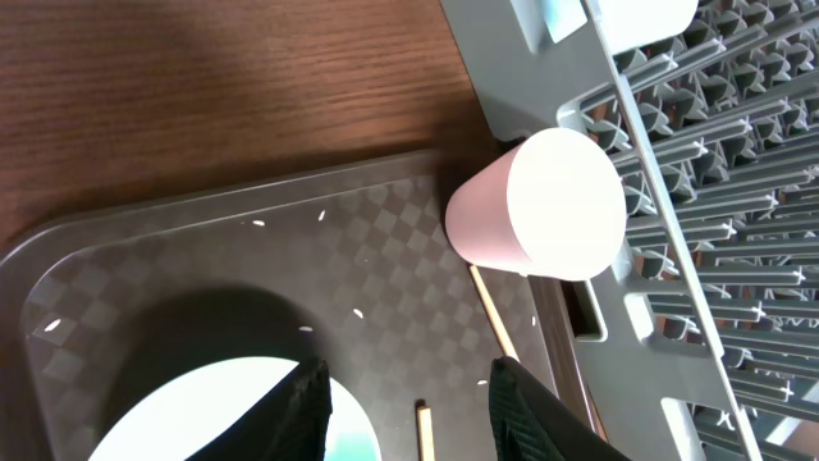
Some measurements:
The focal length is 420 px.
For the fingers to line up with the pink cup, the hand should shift 0.059 meters to the right.
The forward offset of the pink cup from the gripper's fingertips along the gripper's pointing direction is 0.111 meters.
